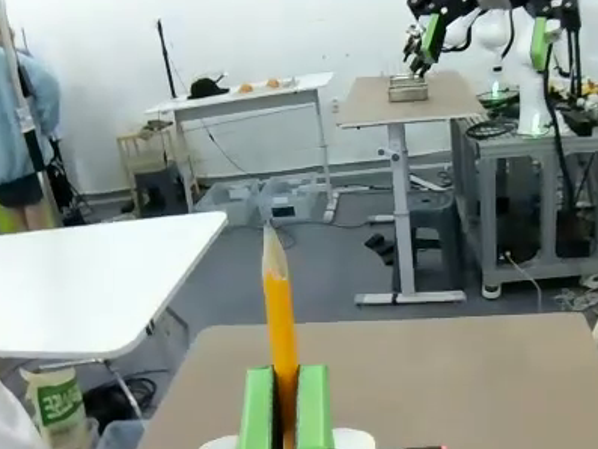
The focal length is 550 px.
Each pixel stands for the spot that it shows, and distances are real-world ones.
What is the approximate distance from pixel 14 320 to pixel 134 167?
3.265 m

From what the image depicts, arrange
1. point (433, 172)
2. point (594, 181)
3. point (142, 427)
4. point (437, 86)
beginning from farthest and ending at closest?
1. point (433, 172)
2. point (437, 86)
3. point (594, 181)
4. point (142, 427)

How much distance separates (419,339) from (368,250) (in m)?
2.518

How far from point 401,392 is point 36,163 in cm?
162.6

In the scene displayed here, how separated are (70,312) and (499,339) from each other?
0.772 metres

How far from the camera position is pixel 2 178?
8.051 ft

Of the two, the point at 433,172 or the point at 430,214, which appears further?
the point at 433,172

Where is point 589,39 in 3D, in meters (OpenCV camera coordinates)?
(1.364, -0.881, 2.227)

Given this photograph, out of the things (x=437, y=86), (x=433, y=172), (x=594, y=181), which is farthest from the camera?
(x=433, y=172)

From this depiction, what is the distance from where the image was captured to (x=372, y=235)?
340.9 cm

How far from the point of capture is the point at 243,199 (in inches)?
158.10

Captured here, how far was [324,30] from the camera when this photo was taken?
404.8 cm

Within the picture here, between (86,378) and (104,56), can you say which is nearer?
(86,378)

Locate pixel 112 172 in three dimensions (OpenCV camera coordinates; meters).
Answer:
(-1.700, -0.487, 4.785)

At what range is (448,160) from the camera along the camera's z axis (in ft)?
14.223

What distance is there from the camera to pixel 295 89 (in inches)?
128.94

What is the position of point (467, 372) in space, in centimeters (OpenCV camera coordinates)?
(22.1, 19.1, 67.3)

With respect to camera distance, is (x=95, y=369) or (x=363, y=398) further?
(x=95, y=369)

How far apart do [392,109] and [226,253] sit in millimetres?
1611

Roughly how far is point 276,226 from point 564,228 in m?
1.971

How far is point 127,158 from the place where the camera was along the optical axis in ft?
14.208

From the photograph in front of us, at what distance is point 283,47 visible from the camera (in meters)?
4.143

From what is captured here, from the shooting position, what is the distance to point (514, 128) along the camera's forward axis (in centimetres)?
233.3
